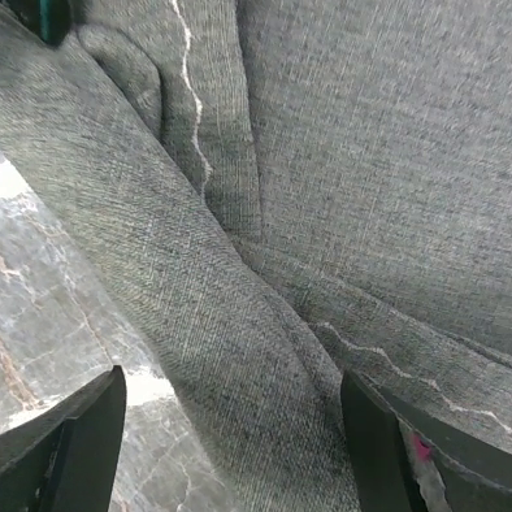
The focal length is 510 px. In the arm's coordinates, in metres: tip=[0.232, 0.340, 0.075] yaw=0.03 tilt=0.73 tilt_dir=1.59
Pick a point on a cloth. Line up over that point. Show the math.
Cloth: pixel (402, 191)
Spot straight below the gripper: (232, 382)
Offset right in the image ≈ 0.067 m
Offset up in the image ≈ 0.061 m
Image right, in the arm's axes = (cos(yaw), sin(yaw)) = (cos(0.03), sin(0.03)) = (1.000, 0.030)
Image up, in the arm's axes = (-sin(yaw), cos(yaw)) = (-0.030, 1.000)
Move = offset right · image right + offset up · image up = 0.067 · (1.000, 0.030) + 0.061 · (-0.030, 1.000) = (0.065, 0.063) m
Goal = tip + move = (0.232, 0.340) + (0.065, 0.063) = (0.297, 0.403) m
Length of the move = √(0.065² + 0.063²) = 0.091 m
Lined up already (within 0.02 m)? 0.091 ≥ 0.02, so no
